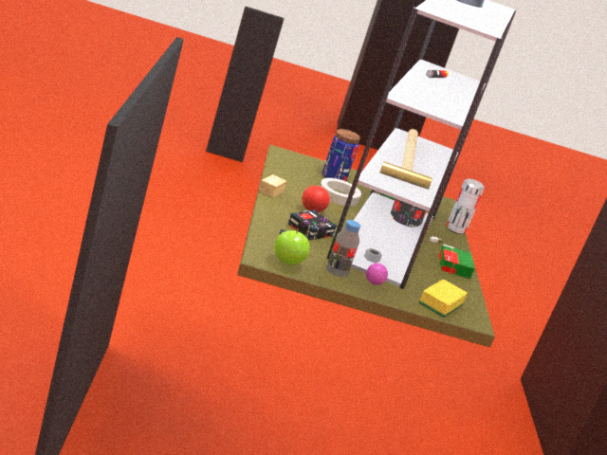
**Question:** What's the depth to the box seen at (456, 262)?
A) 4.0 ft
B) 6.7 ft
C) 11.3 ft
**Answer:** B

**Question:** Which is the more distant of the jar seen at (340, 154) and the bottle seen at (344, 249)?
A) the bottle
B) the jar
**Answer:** B

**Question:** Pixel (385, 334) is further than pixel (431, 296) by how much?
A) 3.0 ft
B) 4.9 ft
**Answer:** B

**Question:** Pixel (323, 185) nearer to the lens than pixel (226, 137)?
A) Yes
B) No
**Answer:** A

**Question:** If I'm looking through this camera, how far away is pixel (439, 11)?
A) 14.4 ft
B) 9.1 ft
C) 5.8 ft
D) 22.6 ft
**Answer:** C

